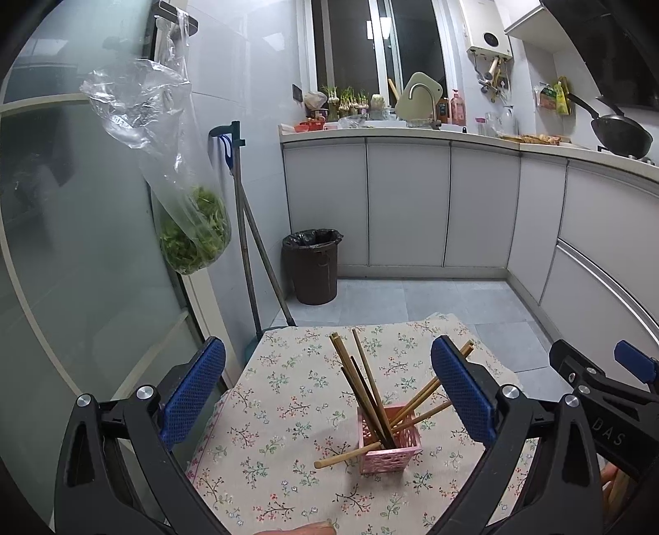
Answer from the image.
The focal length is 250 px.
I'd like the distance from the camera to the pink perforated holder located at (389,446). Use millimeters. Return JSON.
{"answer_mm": 284}
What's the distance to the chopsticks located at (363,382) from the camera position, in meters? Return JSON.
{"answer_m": 0.300}
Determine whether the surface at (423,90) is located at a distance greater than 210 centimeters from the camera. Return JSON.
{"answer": false}
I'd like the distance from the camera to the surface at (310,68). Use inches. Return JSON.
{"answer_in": 56.1}
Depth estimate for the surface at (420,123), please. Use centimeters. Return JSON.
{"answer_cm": 131.4}
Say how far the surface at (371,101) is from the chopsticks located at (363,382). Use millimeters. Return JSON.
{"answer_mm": 1730}
